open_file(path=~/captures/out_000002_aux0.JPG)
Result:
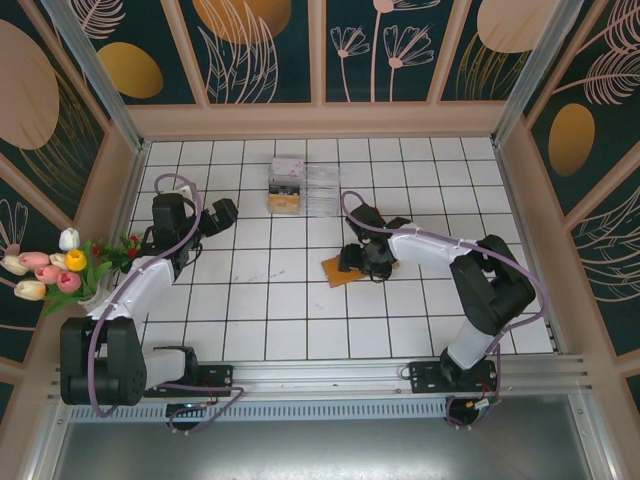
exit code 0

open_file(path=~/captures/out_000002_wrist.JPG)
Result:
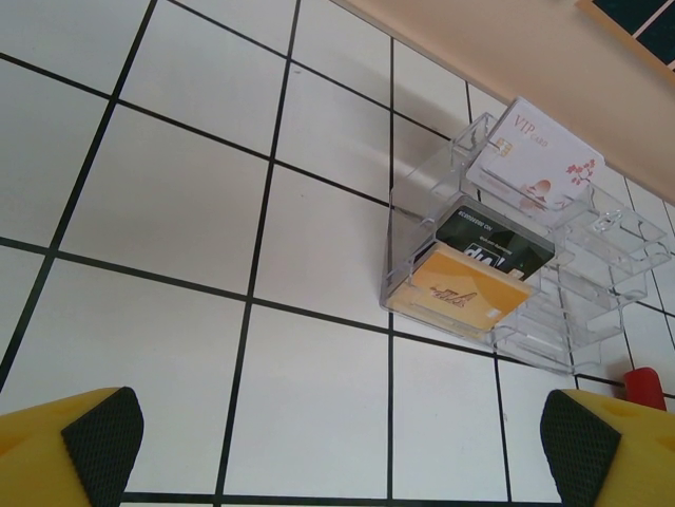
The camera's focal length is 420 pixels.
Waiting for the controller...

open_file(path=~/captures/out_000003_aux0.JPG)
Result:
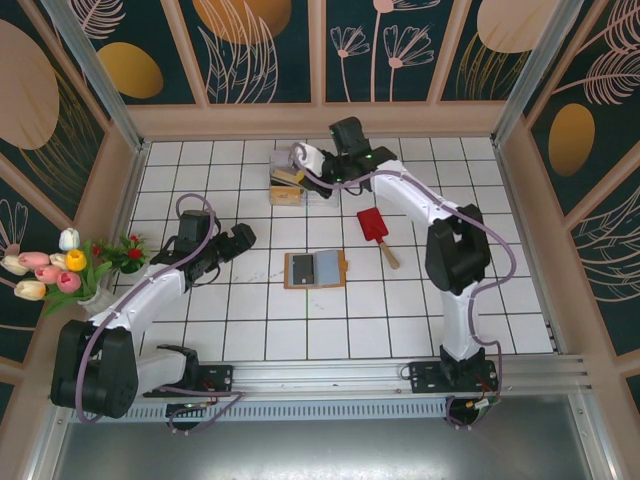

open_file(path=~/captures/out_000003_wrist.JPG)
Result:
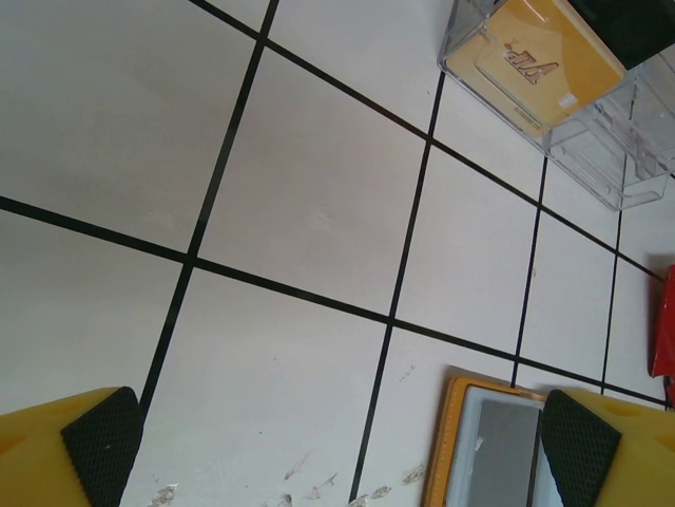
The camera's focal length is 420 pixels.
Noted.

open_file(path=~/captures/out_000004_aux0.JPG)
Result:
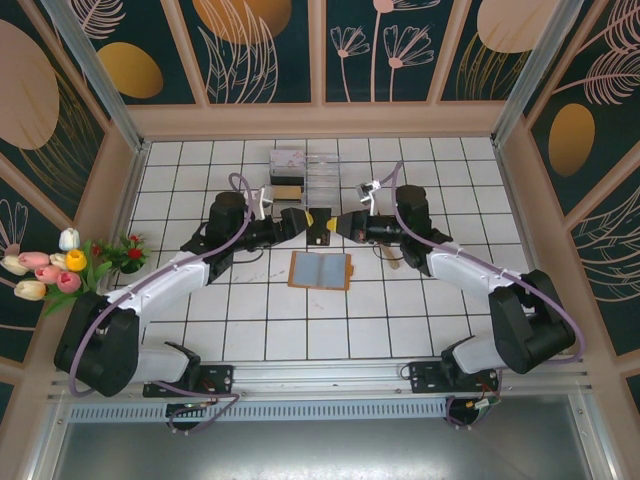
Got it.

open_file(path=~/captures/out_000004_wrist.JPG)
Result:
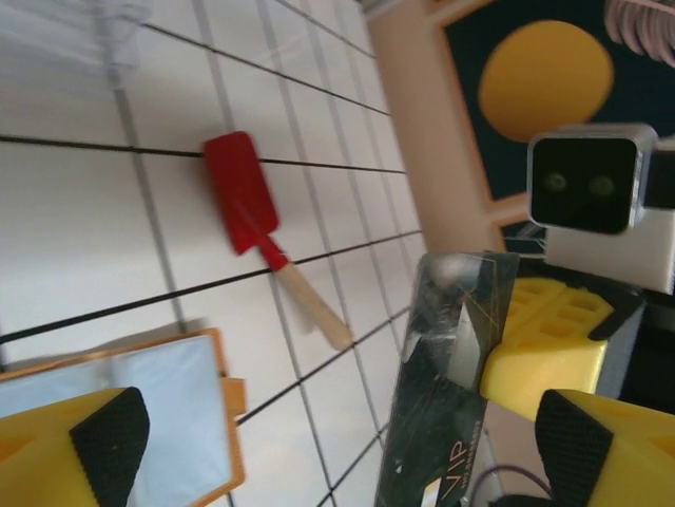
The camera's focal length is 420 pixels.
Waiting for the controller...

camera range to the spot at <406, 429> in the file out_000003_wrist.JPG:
206 millimeters
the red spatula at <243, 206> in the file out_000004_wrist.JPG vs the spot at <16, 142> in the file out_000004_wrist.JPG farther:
The red spatula at <243, 206> in the file out_000004_wrist.JPG
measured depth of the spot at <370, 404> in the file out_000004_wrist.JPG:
446 millimeters
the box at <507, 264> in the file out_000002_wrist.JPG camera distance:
282 millimeters
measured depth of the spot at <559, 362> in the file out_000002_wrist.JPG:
353 millimeters
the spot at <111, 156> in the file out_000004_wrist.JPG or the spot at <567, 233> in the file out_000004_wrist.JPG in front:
The spot at <567, 233> in the file out_000004_wrist.JPG
